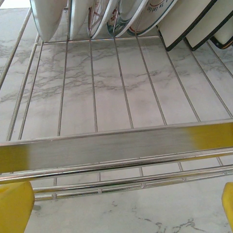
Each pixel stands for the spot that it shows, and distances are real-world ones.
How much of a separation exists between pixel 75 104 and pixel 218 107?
15.7 centimetres

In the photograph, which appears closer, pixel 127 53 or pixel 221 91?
pixel 221 91

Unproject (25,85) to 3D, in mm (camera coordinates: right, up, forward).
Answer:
(-109, 37, 233)

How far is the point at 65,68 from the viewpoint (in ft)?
0.840

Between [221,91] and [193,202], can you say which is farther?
[221,91]

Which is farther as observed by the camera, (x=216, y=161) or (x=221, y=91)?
(x=221, y=91)

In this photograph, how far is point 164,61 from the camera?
0.260m

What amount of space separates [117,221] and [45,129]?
0.361 feet

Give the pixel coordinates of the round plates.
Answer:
[112,17]

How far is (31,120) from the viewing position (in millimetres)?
202

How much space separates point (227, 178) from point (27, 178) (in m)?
0.149

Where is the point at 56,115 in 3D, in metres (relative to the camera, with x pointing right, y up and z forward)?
(-0.063, 0.001, 0.205)

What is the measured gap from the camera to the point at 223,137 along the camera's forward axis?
0.312 ft

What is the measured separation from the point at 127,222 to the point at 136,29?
227 mm

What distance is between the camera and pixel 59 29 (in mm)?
329

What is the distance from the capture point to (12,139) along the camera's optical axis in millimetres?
188

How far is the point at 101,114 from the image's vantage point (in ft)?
0.665

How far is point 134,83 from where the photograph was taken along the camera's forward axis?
233 mm
